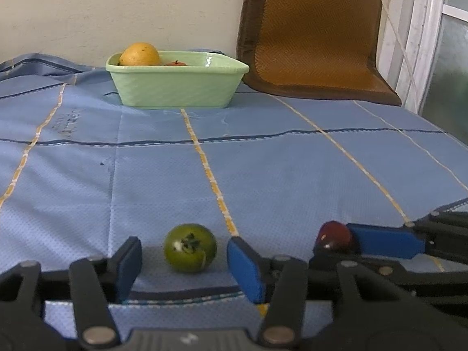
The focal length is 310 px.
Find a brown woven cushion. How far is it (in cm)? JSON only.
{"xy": [312, 23], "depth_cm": 52.1}
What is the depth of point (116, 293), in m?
0.10
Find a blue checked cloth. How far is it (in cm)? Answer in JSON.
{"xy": [100, 179], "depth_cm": 22.8}
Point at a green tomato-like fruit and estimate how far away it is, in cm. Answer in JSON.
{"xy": [190, 247], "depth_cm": 14.8}
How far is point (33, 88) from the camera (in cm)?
40.0
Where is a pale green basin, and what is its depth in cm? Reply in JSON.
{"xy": [177, 79], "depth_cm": 33.3}
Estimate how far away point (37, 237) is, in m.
0.17
